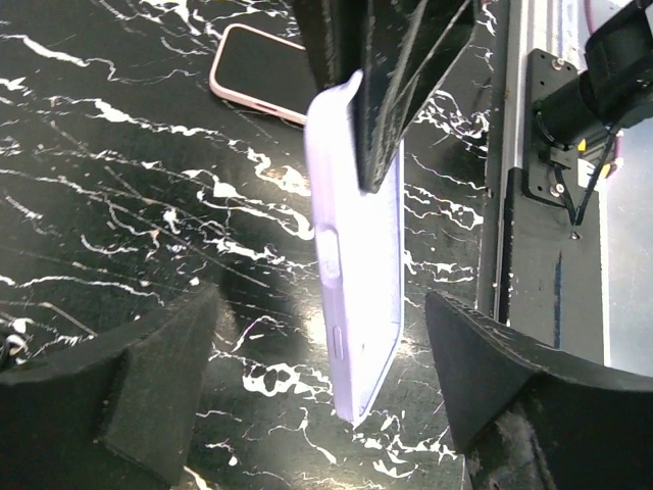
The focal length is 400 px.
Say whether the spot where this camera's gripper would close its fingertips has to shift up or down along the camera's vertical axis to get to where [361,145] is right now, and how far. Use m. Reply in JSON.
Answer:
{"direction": "up", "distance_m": 0.059}

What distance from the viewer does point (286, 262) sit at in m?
0.336

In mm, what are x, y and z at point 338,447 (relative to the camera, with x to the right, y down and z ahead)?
(8, 158, 313)

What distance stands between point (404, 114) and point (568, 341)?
35.2 centimetres

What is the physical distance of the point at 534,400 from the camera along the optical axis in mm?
76

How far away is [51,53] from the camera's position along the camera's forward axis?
319 mm

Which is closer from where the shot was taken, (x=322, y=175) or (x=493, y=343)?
(x=493, y=343)

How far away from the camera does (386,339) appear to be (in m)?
0.220

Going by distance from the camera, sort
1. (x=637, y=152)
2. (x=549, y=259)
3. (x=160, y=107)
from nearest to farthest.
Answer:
1. (x=160, y=107)
2. (x=549, y=259)
3. (x=637, y=152)

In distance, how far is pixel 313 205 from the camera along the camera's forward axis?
0.133 metres

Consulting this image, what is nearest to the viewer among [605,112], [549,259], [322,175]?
[322,175]

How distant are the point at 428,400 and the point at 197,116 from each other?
1.041ft

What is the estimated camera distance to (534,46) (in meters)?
0.493

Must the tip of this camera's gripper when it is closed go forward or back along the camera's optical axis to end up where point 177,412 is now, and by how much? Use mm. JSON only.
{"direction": "back", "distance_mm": 39}

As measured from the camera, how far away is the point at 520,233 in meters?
0.416

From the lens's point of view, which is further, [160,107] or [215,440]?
[160,107]

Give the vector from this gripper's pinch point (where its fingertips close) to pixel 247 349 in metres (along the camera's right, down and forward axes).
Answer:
(-0.061, 0.060, 0.161)

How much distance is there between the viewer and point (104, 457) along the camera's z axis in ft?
0.245

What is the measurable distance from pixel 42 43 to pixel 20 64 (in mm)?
26

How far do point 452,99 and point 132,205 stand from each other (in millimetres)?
341

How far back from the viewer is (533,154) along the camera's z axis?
0.436m

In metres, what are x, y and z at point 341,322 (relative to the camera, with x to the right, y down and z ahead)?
(0.005, 0.028, 0.152)

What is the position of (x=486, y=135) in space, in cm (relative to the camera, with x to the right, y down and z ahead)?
(17.5, -12.5, 43.7)

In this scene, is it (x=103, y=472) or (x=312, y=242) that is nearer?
(x=103, y=472)

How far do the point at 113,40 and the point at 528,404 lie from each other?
15.76 inches

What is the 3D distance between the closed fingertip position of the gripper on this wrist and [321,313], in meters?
0.189
